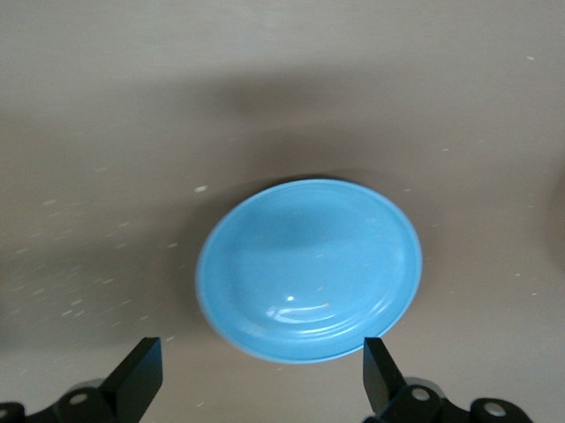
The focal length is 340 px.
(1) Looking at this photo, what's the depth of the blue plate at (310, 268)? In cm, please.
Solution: 32.2
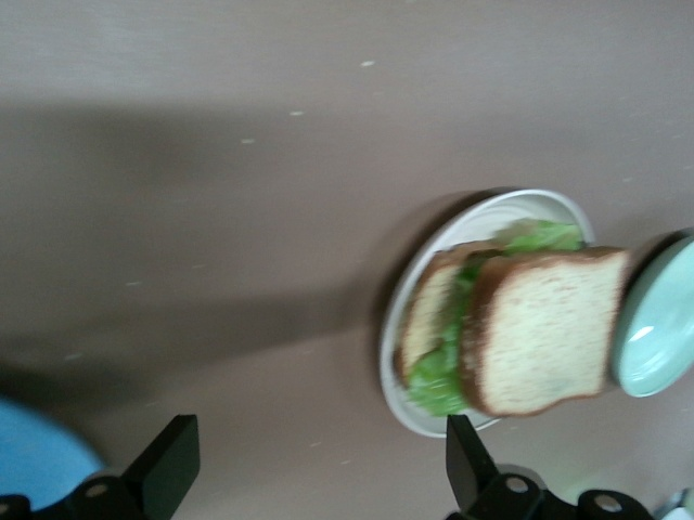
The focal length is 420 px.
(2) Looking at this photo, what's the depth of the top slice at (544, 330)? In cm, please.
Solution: 26.0
